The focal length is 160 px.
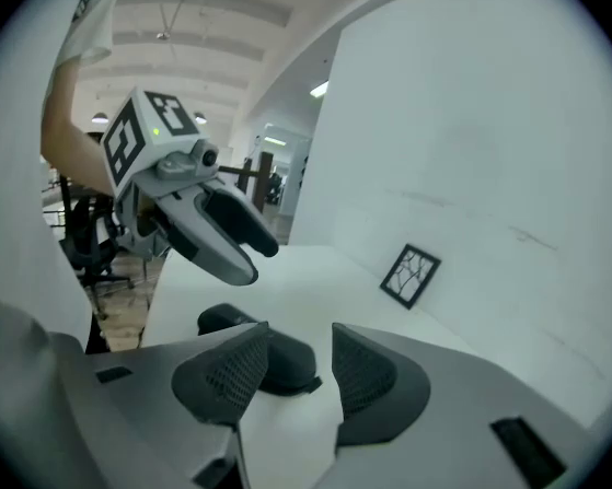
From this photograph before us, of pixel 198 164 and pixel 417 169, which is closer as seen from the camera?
pixel 198 164

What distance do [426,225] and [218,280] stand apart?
1.801 feet

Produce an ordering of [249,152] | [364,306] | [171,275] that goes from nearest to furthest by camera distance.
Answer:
[171,275]
[364,306]
[249,152]

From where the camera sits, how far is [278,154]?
4231 millimetres

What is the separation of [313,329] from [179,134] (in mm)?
329

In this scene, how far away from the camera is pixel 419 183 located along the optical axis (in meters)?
0.412

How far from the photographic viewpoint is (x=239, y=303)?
294mm

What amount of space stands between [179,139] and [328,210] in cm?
69.2

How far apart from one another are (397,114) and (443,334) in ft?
2.239

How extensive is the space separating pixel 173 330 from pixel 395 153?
0.715 metres

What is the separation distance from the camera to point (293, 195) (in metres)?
4.566

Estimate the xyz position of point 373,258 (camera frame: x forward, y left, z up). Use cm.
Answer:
(54.9, -23.5, -4.9)

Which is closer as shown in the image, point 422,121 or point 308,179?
point 422,121

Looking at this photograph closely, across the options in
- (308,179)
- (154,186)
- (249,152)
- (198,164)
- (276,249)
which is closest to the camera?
(154,186)

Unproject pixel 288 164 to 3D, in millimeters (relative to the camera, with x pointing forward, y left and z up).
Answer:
(4575, 509, 2364)

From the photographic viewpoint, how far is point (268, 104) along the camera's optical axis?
2.172 metres

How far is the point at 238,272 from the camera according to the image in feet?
0.364

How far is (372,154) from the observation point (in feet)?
1.800

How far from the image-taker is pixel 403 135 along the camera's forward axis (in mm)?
439

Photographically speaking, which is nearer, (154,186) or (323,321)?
(154,186)

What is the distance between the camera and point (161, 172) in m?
0.096

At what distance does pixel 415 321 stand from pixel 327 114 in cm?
100.5

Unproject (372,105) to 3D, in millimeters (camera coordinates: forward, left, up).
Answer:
(523, -272, 558)
